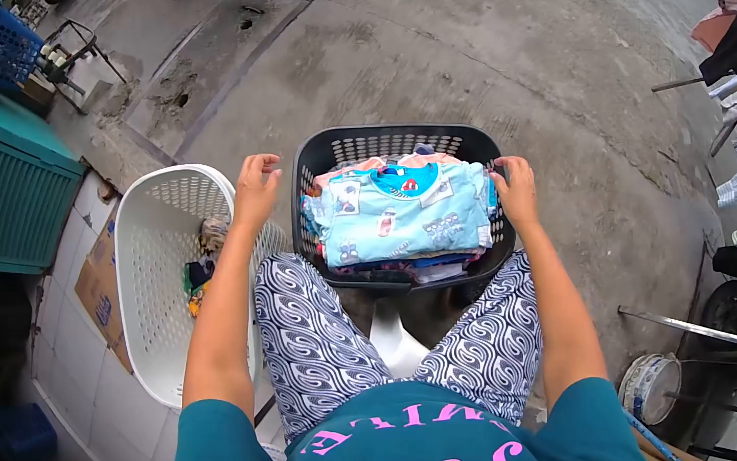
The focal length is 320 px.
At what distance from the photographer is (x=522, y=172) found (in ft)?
1.486

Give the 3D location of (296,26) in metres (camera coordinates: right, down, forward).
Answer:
(-0.309, -0.872, 1.122)

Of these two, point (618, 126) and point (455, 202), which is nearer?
point (455, 202)

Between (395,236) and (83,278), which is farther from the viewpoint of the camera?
(83,278)

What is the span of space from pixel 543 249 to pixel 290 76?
1.053 metres

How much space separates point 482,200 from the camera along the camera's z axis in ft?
1.953

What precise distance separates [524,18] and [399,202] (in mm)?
1322

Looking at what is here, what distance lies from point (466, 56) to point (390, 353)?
113.5 cm

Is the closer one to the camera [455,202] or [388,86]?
[455,202]

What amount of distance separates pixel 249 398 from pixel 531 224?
0.433m

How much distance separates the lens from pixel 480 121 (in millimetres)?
1039

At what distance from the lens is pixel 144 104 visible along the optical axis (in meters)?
1.049

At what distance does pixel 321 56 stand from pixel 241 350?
112.3cm

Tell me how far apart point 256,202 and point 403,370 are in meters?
0.369

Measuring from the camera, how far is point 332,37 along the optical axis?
3.635ft

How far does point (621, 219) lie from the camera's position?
0.974 m

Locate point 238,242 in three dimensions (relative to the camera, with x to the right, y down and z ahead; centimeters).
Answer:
(-17.3, 1.7, 39.5)

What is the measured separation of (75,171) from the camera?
91.3 centimetres

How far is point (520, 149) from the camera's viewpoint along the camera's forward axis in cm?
102.5

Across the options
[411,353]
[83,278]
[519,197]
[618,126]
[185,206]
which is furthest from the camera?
[618,126]

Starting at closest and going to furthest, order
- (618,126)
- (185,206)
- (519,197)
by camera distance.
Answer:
(519,197)
(185,206)
(618,126)

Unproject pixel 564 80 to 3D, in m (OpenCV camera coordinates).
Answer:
(0.882, -0.657, 1.085)

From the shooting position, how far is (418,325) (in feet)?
3.132
